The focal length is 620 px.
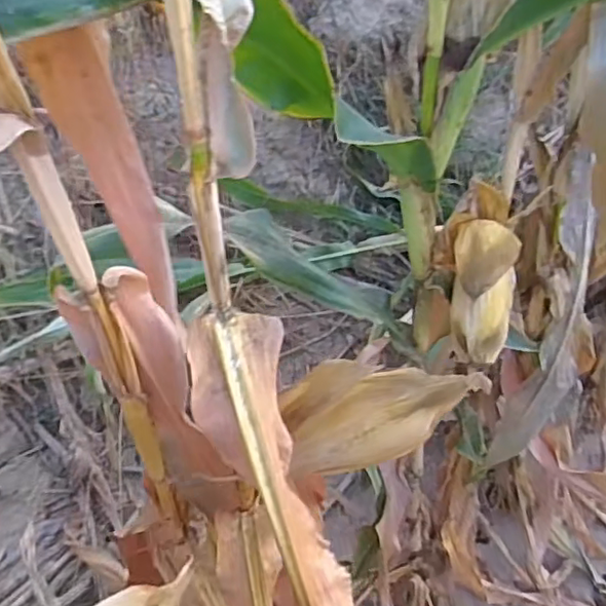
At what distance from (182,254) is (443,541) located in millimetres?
1048

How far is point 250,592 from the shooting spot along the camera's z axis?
0.62 meters

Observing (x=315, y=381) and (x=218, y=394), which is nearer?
(x=218, y=394)

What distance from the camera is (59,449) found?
1.54m

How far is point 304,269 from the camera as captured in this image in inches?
32.81

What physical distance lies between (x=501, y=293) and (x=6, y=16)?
25.65 inches

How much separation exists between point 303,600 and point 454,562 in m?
1.00

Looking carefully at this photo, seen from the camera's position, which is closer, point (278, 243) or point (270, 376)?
point (270, 376)

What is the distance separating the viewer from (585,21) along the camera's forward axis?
62.4cm

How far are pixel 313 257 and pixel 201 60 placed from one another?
1411 millimetres

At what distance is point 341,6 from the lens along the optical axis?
2.15 meters

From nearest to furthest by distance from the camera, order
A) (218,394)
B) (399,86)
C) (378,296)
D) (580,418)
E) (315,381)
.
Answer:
1. (218,394)
2. (315,381)
3. (399,86)
4. (378,296)
5. (580,418)

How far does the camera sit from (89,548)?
1.37 meters

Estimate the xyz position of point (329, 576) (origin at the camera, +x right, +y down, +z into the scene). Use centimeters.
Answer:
(1.9, 19.9, 45.3)

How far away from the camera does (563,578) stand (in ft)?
4.78

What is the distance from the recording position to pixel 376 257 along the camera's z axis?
1.93m

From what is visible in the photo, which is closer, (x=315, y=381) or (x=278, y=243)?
(x=315, y=381)

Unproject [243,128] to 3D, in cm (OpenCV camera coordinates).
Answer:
(-3.5, -10.2, 36.7)

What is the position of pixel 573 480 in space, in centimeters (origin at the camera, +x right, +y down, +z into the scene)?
(43.2, 28.3, 99.5)

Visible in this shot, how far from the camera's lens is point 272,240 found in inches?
32.83

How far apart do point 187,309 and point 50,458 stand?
503mm

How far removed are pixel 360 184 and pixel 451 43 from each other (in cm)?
142.2

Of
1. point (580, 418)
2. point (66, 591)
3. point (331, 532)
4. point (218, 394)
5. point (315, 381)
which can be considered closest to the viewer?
point (218, 394)
